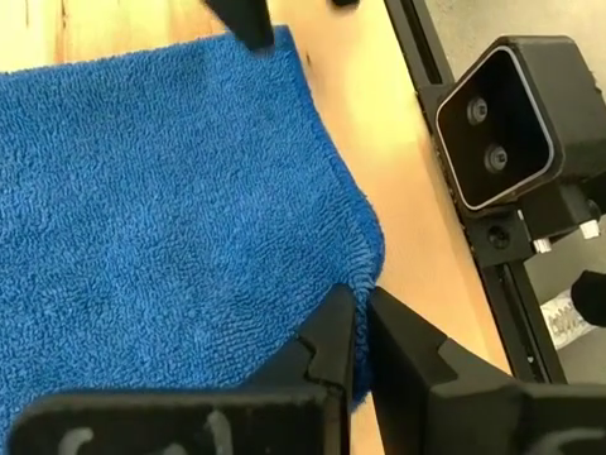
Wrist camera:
Measured from the camera, the spot at (261, 216) is 14 cm away.
Measured from the camera, the spot at (292, 274) is 13 cm away.
Measured from the camera, the spot at (563, 27) is 136 cm away.
Measured from the camera, the spot at (360, 145) is 16 cm away.
